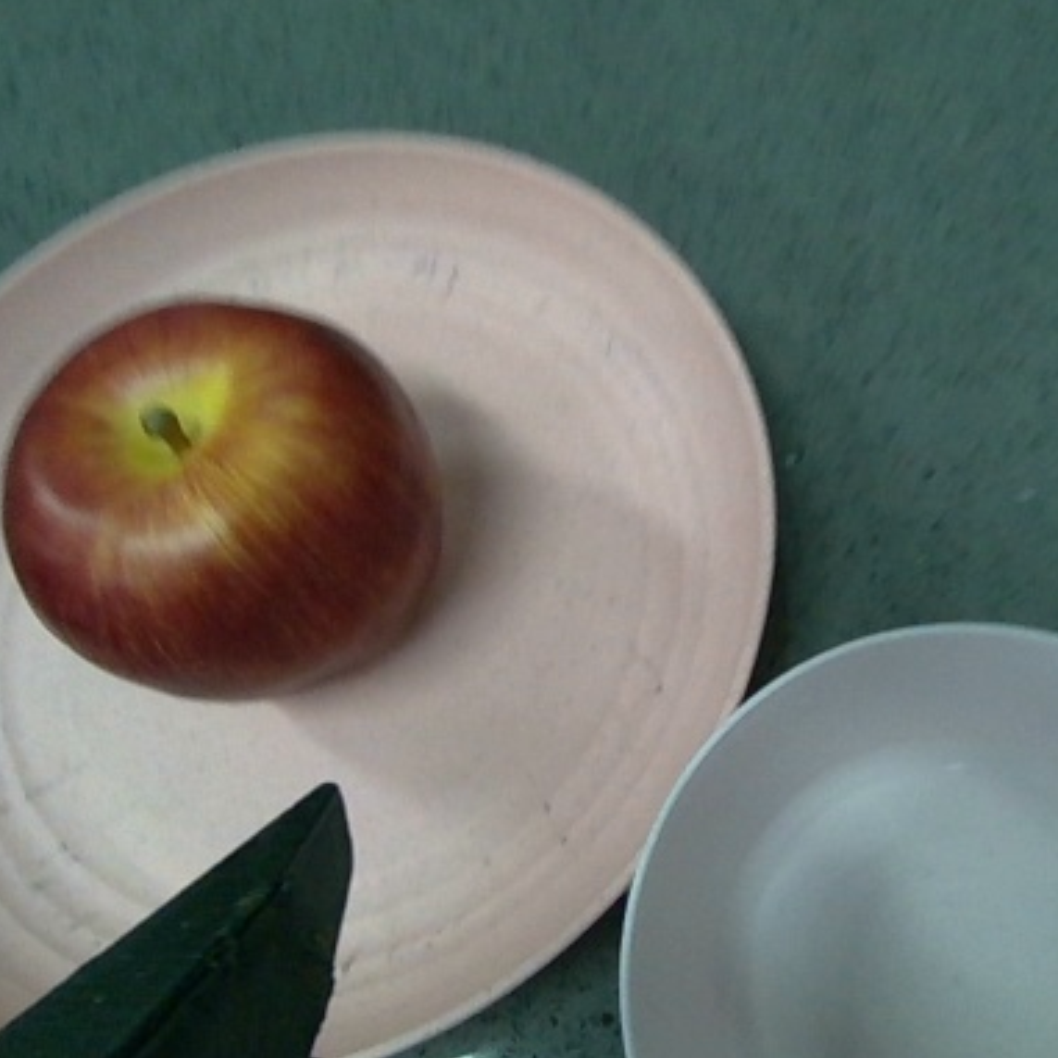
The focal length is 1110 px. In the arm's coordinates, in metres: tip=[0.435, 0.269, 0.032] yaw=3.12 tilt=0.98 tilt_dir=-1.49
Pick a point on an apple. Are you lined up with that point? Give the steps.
Apple: pixel (226, 512)
Going straight down, the gripper lands at: (822, 970)
Error right in the image: about -0.098 m
Error up in the image: about 0.067 m
Image right, in the arm's axes = (cos(yaw), sin(yaw)) = (cos(3.12), sin(3.12)) = (-1.000, 0.022)
Image up, in the arm's axes = (-sin(yaw), cos(yaw)) = (-0.022, -1.000)
Move = error right * image right + error up * image up = -0.098 * (-1.000, 0.022) + 0.067 * (-0.022, -1.000) = (0.097, -0.069) m
Goal = tip + move = (0.435, 0.269) + (0.097, -0.069) = (0.532, 0.200) m
Length of the move = sqrt(0.097^2 + (-0.069)^2) = 0.119 m
Lined up (within 0.02 m)? 0.119 >= 0.02, so no
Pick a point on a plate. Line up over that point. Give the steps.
Plate: pixel (9, 801)
Going straight down, the gripper lands at: (822, 970)
Error right in the image: about -0.180 m
Error up in the image: about 0.034 m
Image right, in the arm's axes = (cos(yaw), sin(yaw)) = (cos(3.12), sin(3.12)) = (-1.000, 0.022)
Image up, in the arm's axes = (-sin(yaw), cos(yaw)) = (-0.022, -1.000)
Move = error right * image right + error up * image up = -0.180 * (-1.000, 0.022) + 0.034 * (-0.022, -1.000) = (0.179, -0.038) m
Goal = tip + move = (0.435, 0.269) + (0.179, -0.038) = (0.614, 0.231) m
Length of the move = sqrt(0.179^2 + (-0.038)^2) = 0.183 m
Already lined up (within 0.02 m)? 0.183 >= 0.02, so no
